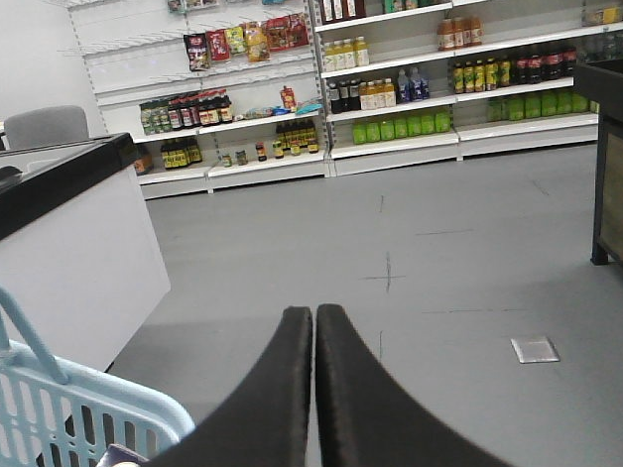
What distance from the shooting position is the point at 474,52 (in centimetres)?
323.0

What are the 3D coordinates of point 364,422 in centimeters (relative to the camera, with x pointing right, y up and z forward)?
(0.8, -2.7, 7.1)

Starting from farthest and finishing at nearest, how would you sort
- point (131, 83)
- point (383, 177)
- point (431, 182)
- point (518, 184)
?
1. point (131, 83)
2. point (383, 177)
3. point (431, 182)
4. point (518, 184)

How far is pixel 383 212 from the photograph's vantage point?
2757 millimetres

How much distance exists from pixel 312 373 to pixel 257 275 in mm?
2218

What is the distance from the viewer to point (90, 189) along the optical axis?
121.8 centimetres

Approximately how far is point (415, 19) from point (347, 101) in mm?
734

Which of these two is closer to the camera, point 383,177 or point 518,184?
point 518,184

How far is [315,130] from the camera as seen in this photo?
3765 mm

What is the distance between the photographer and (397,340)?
1678mm

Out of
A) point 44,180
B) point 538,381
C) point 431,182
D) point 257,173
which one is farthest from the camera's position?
point 257,173

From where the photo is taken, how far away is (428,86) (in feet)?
11.285

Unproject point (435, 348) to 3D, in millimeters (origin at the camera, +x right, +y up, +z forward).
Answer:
(400, -373, 1608)

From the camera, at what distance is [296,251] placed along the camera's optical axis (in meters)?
2.474

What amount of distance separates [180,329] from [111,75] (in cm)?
269.4

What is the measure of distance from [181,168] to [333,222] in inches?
67.65

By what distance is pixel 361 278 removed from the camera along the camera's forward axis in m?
2.108

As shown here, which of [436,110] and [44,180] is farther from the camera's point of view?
[436,110]

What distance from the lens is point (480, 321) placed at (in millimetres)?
1697

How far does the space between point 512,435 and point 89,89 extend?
3.878 metres

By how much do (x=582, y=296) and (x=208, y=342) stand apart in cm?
134.7

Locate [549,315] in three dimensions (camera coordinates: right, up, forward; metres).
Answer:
(0.794, -0.275, 1.663)
